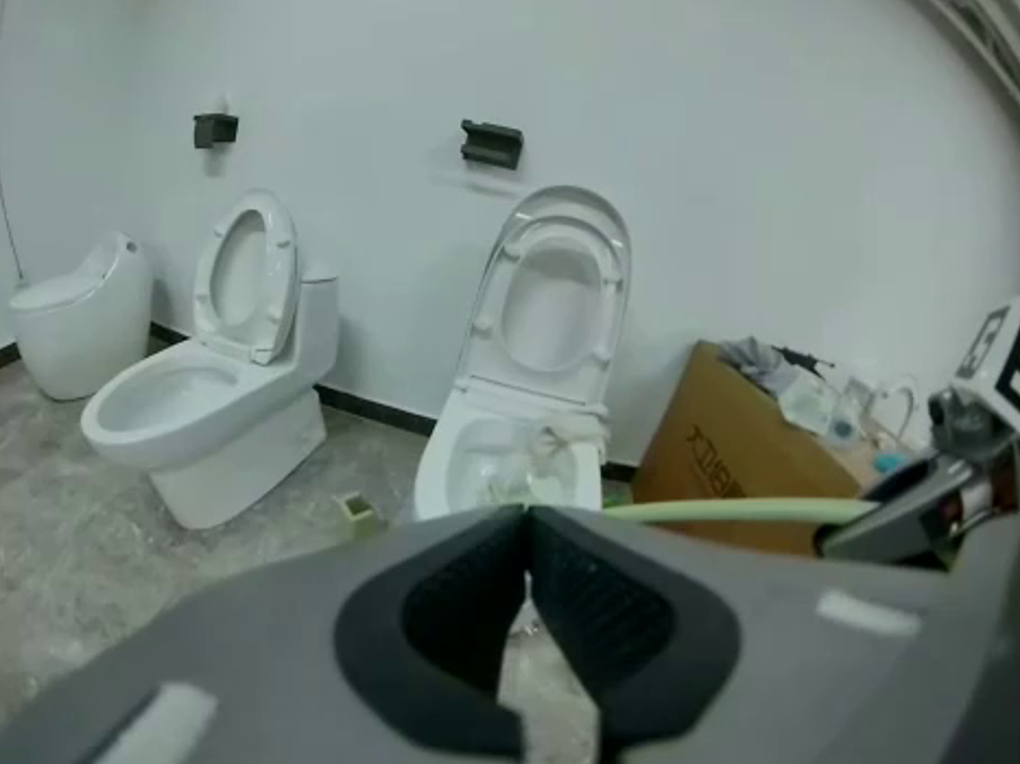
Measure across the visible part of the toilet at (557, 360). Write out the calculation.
True size ≈ 37.0 cm
Edges: (463, 348), (611, 367)
Apparent size = √((611 - 463)² + (367 - 348)²) = 149 px
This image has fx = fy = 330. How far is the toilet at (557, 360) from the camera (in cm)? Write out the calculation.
Distance = focal length × true size / apparent size = 330 × 37.0 / 149 = 81.9 cm
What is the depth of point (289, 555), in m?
0.658
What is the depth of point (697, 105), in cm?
81.1
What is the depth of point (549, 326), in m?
0.843
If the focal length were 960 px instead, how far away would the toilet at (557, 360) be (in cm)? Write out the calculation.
Distance = focal length × true size / apparent size = 960 × 37.0 / 149 = 238.4 cm
